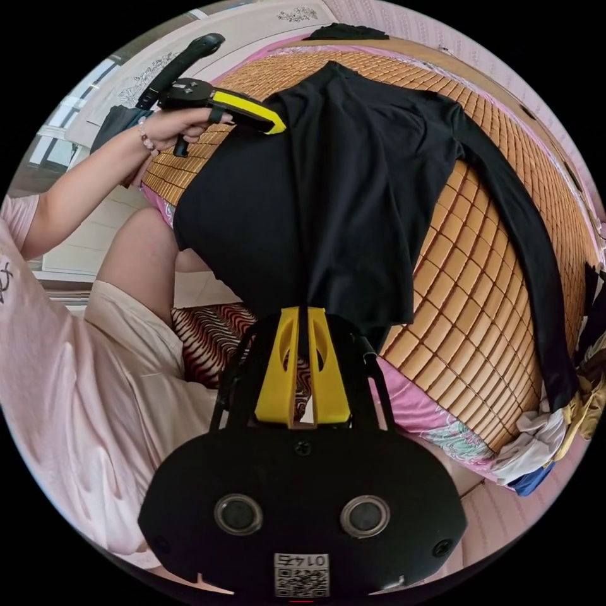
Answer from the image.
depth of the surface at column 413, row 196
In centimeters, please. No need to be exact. 16
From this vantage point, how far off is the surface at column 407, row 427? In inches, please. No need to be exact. 8
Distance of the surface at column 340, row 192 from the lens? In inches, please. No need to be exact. 7
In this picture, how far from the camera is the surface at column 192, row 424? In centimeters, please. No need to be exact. 16
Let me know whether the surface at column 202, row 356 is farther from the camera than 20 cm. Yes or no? Yes.
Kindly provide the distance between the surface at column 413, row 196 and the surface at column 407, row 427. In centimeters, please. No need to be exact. 31
